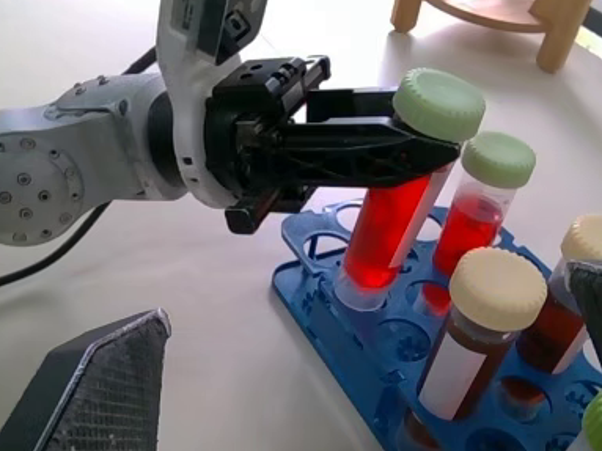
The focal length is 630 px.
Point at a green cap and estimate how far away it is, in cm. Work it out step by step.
Location: (436, 102)
Edges: (397, 91), (480, 119)
Size in the image = sqrt((480 - 397)**2 + (119 - 91)**2) = 88 px
True size ~ 3.3 cm
Depth = focal length * true size / size in the image = 630 * 3.3 / 88 = 23.6 cm
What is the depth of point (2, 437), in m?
0.07
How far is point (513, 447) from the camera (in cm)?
25.7
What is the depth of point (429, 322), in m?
0.30
